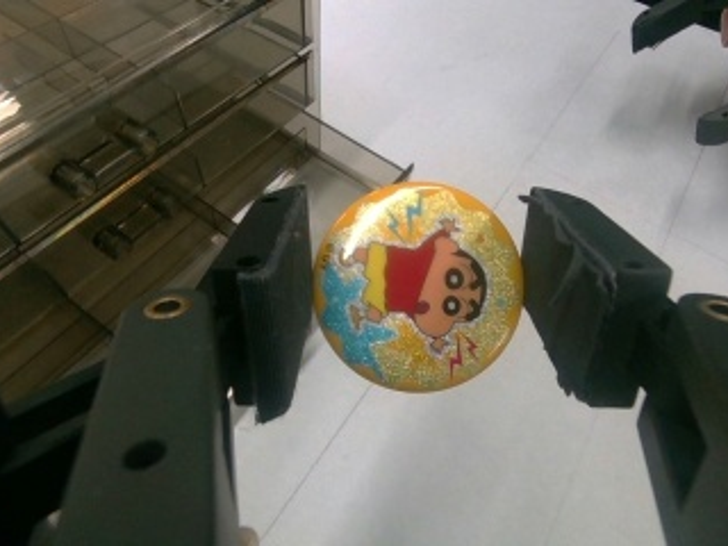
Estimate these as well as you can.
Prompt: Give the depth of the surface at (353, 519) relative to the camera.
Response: 7.4 inches

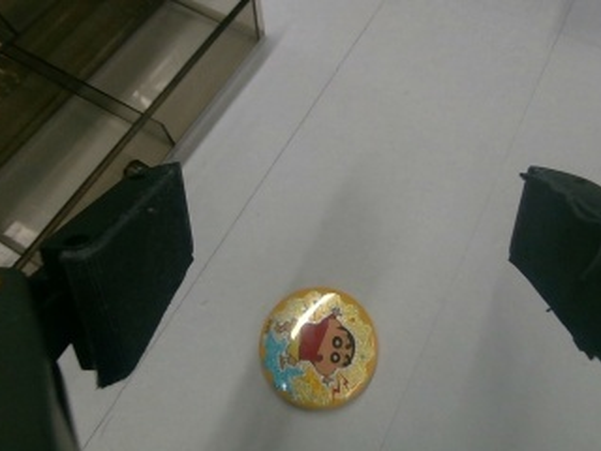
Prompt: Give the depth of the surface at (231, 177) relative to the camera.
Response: 7.3 inches

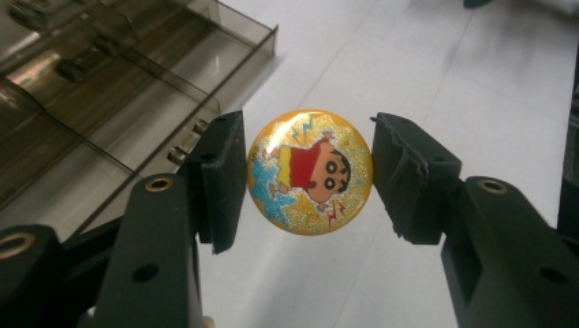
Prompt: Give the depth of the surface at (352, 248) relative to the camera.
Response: 7.3 inches

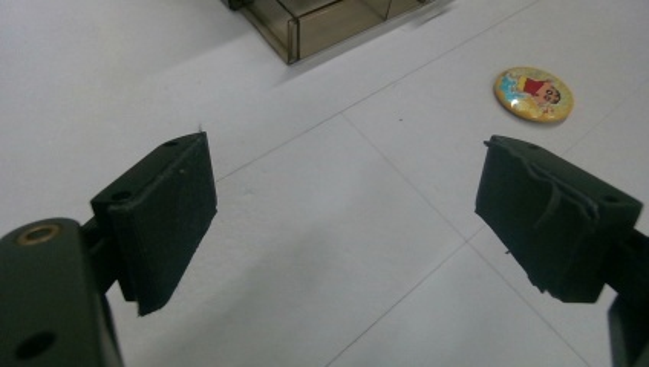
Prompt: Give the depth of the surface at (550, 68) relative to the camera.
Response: 8.3 inches

